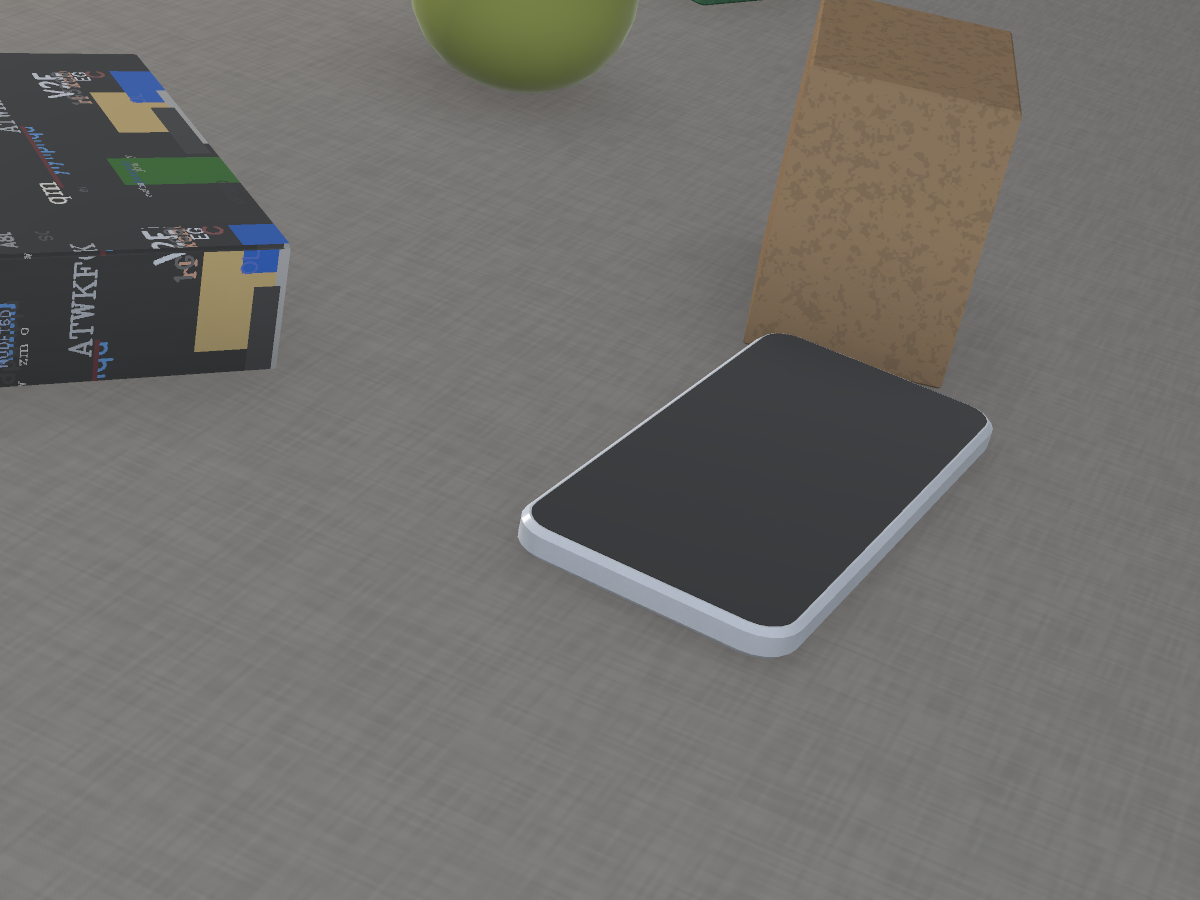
Which is the far one, pixel (1136, 774) or the box located at (887, 186)?
(a) the box located at (887, 186)
(b) pixel (1136, 774)
Answer: a
Which is the far one, pixel (933, 489) or pixel (146, 879)?
(a) pixel (933, 489)
(b) pixel (146, 879)
Answer: a
Which is the far one, the phone located at (758, 493) or pixel (767, 157)?
(a) pixel (767, 157)
(b) the phone located at (758, 493)
Answer: a
Which is the far one, pixel (791, 572) or pixel (951, 93)?
(a) pixel (951, 93)
(b) pixel (791, 572)
Answer: a
What depth would a depth sensor at the camera report for pixel (585, 504)?
(a) 47.4 cm
(b) 103.9 cm
Answer: a
Roughly how far is pixel (585, 504) from the box located at (887, 186) in the actual scene?
(a) 14.3 cm
(b) 29.5 cm
(c) 20.6 cm
Answer: a
How far would I have to move to get from pixel (146, 879) to the phone located at (758, 493) in a straight line?
(a) 40.5 cm
(b) 19.3 cm
Answer: b
Quick check: how far is pixel (791, 572) from pixel (1136, 774)?
(a) 4.7 cm
(b) 2.6 cm
(c) 8.6 cm
Answer: c
